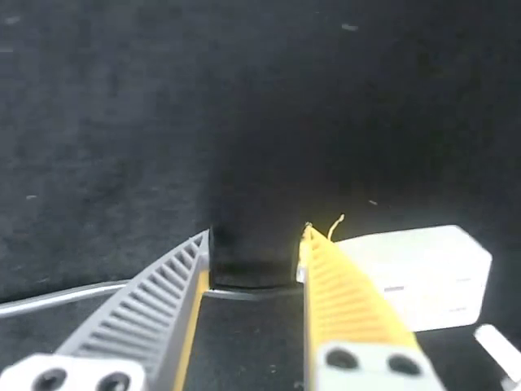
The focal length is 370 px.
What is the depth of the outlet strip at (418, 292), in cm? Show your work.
Actual size ≈ 3.1 cm
Endpoints: (411, 230), (423, 330)
Apparent size = √((423 − 411)² + (330 − 230)²) = 101 px
Depth = focal length × actual size / apparent size = 370 × 3.1 / 101 = 11.4 cm
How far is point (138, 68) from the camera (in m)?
0.10
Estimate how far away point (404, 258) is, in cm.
10.9
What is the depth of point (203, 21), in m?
0.10
